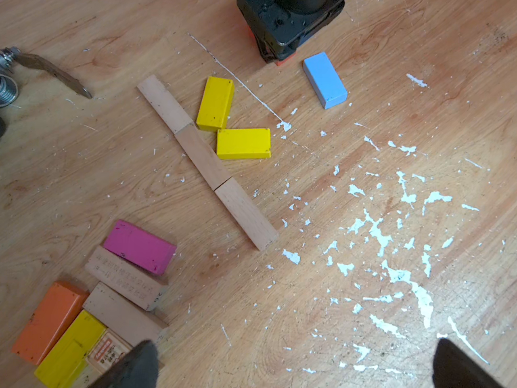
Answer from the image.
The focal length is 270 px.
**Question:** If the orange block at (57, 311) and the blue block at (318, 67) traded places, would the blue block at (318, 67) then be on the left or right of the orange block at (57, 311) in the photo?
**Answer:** Left.

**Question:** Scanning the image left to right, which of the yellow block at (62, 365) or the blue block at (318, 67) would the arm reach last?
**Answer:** The blue block.

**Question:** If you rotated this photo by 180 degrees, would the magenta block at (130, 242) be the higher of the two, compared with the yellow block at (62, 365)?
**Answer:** No.

